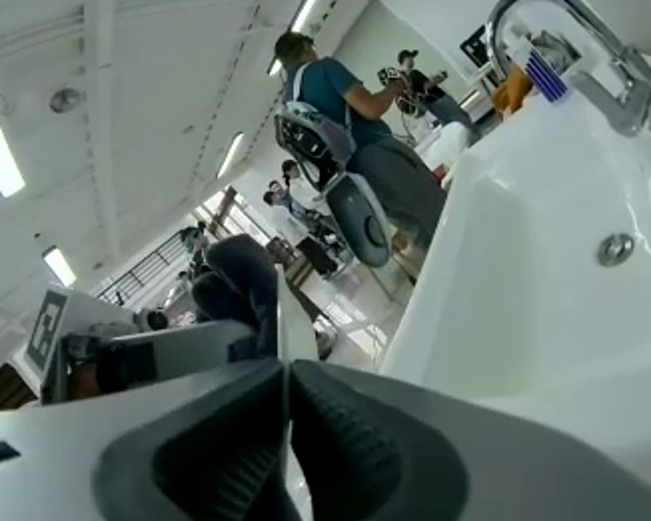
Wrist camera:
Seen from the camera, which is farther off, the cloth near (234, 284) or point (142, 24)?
Point (142, 24)
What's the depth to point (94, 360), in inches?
6.2 inches
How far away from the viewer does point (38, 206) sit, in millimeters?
2300 millimeters
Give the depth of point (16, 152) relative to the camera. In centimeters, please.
161.5 centimeters
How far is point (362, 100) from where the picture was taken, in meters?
1.285 meters
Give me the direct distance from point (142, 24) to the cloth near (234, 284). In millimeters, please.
2882 millimeters
